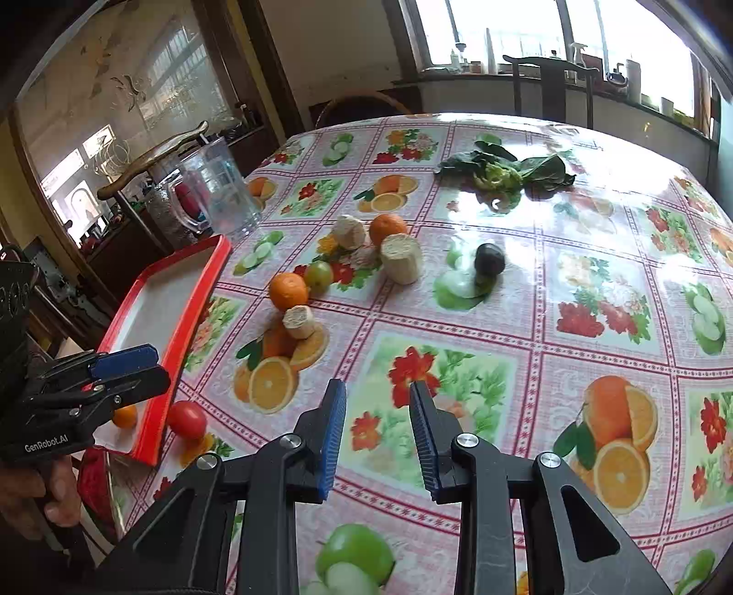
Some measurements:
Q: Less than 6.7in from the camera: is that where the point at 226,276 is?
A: no
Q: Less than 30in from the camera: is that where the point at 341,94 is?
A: no
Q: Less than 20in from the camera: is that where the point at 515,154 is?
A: yes
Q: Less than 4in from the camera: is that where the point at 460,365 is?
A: no
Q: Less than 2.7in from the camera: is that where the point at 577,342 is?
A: no
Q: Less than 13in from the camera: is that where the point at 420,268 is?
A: yes
